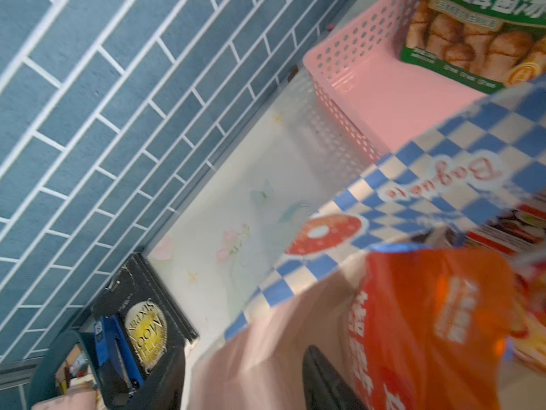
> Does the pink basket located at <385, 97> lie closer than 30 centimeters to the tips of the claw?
nope
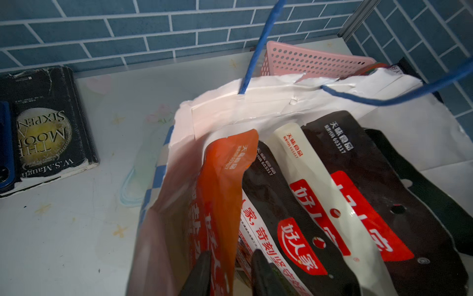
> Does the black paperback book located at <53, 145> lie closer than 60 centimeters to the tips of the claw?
yep
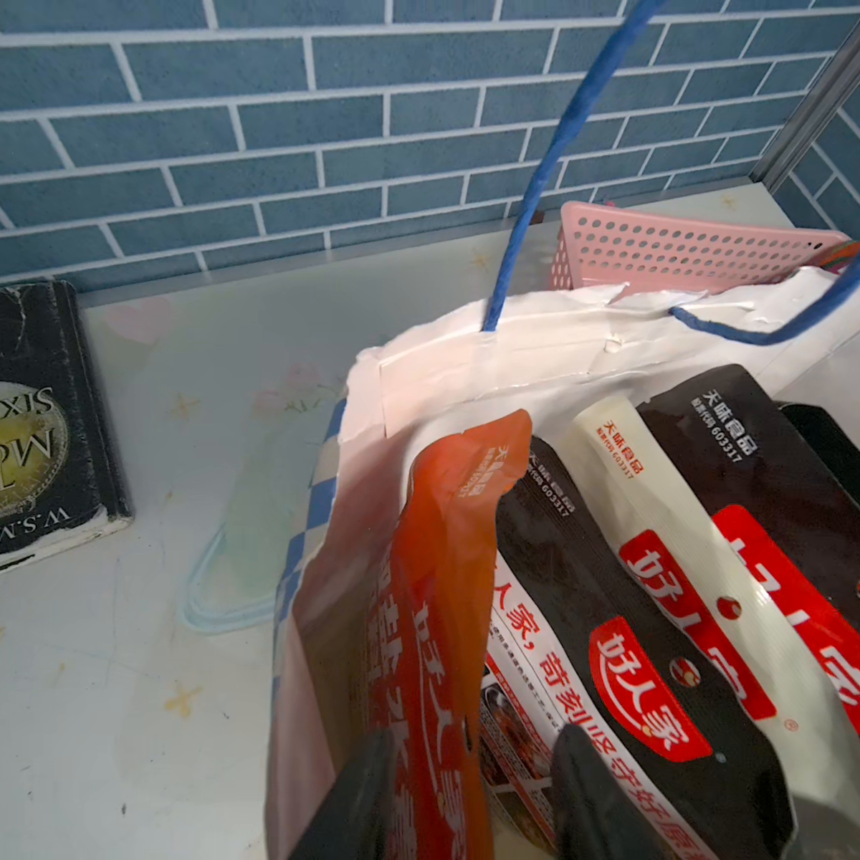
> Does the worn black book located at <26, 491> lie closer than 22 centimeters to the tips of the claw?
nope
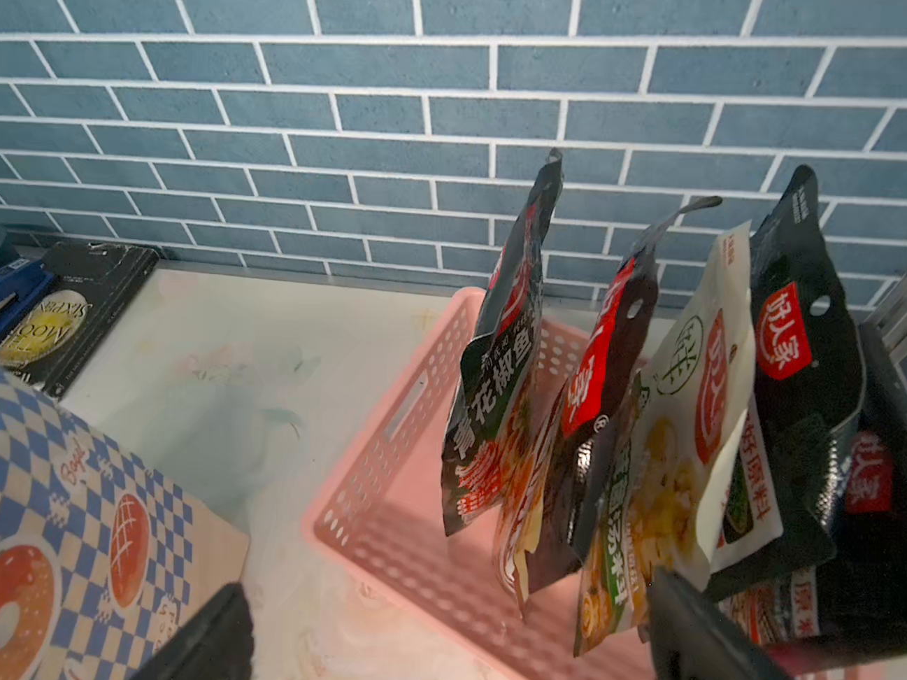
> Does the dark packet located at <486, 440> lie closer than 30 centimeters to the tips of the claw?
yep
